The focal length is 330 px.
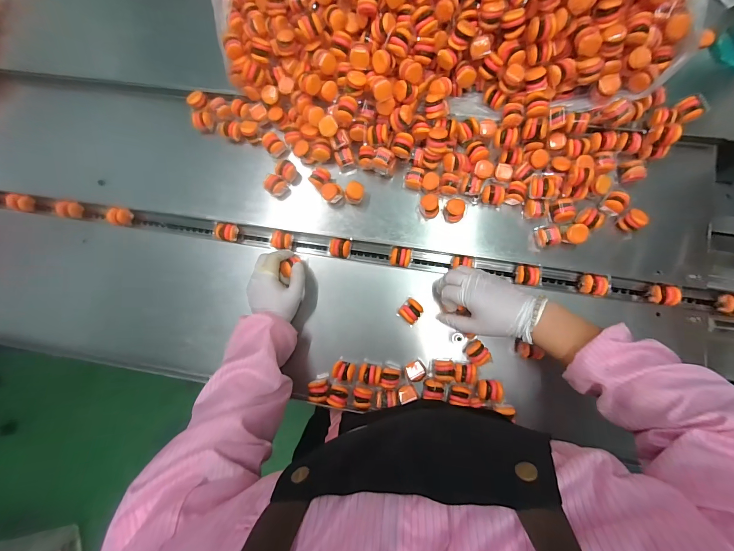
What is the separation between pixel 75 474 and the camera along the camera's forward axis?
1.440 meters

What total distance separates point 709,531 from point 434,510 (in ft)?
0.499

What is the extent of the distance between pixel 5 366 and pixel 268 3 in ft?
5.469

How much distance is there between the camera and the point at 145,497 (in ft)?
1.044

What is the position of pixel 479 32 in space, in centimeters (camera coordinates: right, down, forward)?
(16.4, -35.3, 47.5)

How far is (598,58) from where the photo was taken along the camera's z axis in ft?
1.486

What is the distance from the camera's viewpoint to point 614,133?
50.1 centimetres

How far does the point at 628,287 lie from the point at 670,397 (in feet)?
0.880

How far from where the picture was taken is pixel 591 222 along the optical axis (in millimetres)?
490

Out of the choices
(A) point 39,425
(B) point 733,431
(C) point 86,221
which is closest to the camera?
(B) point 733,431

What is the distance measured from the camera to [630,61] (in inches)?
18.02

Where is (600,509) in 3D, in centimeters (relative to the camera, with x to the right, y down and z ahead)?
(16.3, 16.3, 22.8)

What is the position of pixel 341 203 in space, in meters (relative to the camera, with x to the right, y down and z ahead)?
(-0.042, -0.121, 0.547)

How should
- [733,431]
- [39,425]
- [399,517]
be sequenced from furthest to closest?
[39,425] → [733,431] → [399,517]

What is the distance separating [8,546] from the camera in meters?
1.069

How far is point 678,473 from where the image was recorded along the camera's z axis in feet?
0.888

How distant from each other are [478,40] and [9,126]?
1.058 metres

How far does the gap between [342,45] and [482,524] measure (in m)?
0.595

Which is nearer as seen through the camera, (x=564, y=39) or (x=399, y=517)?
(x=399, y=517)

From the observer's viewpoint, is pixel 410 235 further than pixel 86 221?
No

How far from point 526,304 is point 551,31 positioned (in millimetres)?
376

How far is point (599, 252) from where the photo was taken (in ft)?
1.750
